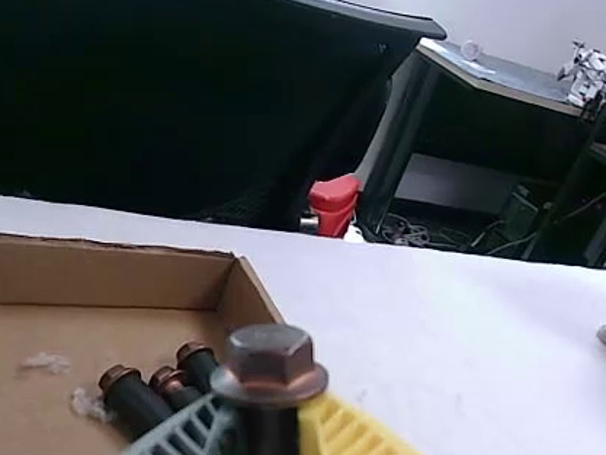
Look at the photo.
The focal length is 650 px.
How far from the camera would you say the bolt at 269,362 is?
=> around 11.9cm
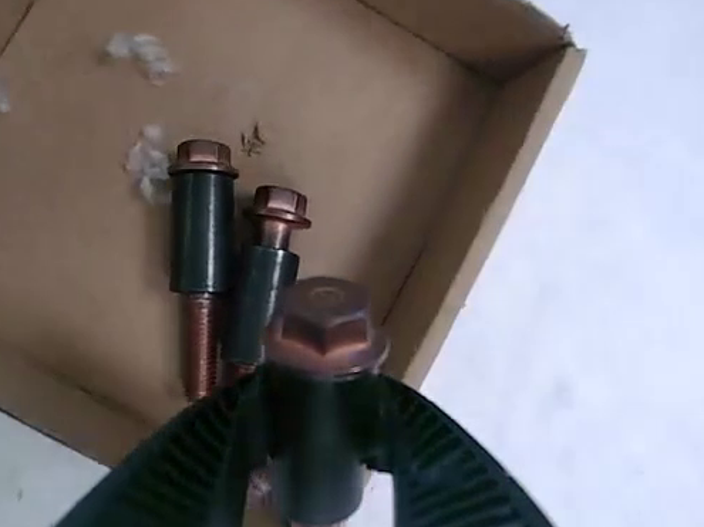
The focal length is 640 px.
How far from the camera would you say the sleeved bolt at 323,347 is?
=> around 10.6cm
